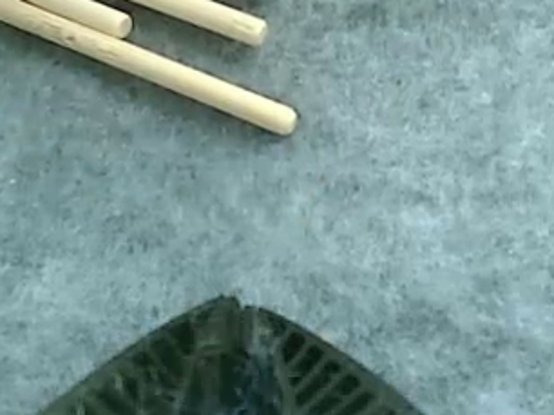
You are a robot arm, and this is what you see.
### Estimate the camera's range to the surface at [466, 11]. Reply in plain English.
Roughly 163 millimeters from the viewpoint.

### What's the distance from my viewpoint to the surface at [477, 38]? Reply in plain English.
It's 161 millimeters away.

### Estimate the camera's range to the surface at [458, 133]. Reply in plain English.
Maybe 156 millimeters.

